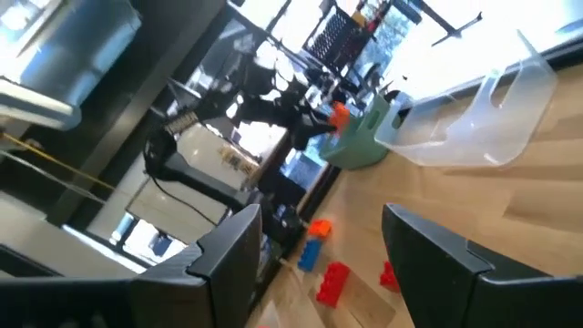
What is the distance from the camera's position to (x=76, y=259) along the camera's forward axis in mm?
2841

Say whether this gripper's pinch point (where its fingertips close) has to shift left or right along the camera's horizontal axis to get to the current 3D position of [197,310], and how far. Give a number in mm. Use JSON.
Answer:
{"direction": "left", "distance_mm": 29}

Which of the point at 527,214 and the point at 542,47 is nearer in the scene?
the point at 527,214

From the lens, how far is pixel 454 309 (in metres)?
0.07

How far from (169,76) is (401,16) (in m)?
2.70

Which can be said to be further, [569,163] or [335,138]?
[335,138]

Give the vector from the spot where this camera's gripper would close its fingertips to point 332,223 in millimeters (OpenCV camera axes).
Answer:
(63, 101, 503)

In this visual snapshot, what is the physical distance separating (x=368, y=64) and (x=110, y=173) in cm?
309.0

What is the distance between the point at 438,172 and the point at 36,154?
3.73m

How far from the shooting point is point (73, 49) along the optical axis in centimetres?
249.1

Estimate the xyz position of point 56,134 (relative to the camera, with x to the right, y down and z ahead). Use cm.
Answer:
(-238.4, -31.0, 289.9)

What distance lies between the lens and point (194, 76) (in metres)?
3.05

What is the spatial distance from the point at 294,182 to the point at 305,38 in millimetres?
2063

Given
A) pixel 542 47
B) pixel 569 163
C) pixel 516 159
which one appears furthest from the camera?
pixel 542 47

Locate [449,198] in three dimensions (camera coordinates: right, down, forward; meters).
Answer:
(0.184, 0.039, 0.356)

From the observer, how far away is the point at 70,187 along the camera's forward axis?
2934mm

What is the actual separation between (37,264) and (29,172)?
3.08 m

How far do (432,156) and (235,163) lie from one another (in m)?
0.89

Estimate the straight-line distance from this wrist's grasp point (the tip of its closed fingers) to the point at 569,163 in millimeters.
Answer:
267

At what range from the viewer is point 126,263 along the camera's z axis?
305.3 cm

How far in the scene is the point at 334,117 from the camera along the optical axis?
718mm

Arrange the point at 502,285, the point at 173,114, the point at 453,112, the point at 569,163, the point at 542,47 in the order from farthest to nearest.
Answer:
the point at 173,114
the point at 453,112
the point at 542,47
the point at 569,163
the point at 502,285

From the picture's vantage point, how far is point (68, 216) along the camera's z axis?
2.98m

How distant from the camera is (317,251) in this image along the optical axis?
0.60 meters

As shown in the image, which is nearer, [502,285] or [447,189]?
[502,285]

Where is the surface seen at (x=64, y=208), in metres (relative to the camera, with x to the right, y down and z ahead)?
(-2.362, 0.431, 2.963)

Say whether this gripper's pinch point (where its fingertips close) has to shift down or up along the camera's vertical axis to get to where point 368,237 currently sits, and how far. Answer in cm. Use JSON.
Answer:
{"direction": "down", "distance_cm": 9.4}
